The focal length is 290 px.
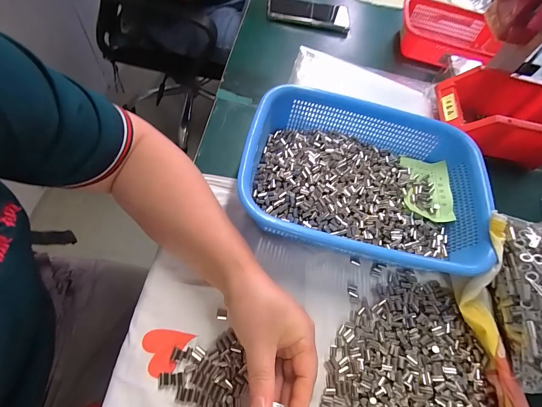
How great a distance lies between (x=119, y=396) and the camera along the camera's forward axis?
0.258 m

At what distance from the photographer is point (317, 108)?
1.285 feet

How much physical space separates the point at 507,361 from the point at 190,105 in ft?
4.479

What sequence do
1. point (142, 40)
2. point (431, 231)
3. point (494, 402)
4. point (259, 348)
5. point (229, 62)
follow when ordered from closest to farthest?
point (259, 348) < point (494, 402) < point (431, 231) < point (229, 62) < point (142, 40)

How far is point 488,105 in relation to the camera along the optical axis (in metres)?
0.488

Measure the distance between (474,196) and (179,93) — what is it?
126.6cm

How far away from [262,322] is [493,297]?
267mm

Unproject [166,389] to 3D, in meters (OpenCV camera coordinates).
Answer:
(-0.094, 0.169, 0.265)

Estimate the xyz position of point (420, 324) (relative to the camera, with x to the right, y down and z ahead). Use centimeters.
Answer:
(16.2, 13.1, 31.6)

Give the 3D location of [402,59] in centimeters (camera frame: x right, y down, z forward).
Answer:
(28.4, -31.0, 63.0)

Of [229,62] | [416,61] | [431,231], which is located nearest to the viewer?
[431,231]

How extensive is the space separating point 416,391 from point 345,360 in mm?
70

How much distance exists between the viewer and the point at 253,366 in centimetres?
22.9

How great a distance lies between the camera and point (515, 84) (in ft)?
1.546

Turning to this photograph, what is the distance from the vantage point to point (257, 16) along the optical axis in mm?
578

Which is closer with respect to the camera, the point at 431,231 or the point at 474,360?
the point at 474,360

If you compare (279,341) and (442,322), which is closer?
(279,341)

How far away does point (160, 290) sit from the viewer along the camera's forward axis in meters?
0.305

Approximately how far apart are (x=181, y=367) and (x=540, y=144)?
536mm

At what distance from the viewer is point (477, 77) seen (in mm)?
464

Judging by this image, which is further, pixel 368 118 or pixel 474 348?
pixel 368 118

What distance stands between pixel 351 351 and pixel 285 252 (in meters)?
0.123

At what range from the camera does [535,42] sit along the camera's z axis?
1.387 feet
